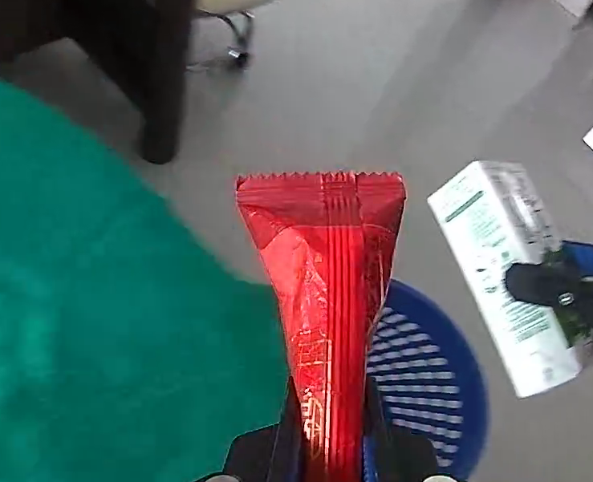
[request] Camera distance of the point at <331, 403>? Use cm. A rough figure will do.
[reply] 9 centimetres
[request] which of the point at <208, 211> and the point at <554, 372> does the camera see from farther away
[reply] The point at <208, 211>
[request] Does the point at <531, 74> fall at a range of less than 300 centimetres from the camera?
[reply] Yep
